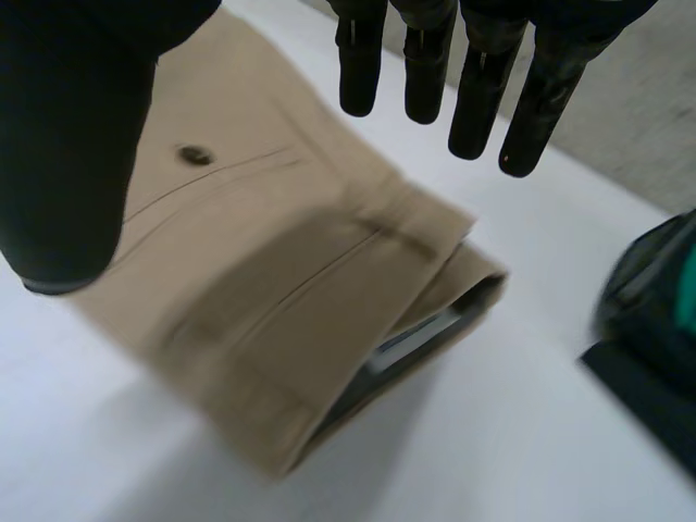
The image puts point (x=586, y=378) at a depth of 25.5cm.
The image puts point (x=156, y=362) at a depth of 17.1cm.
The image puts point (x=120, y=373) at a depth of 16.5cm.
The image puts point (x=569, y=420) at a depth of 22.6cm.
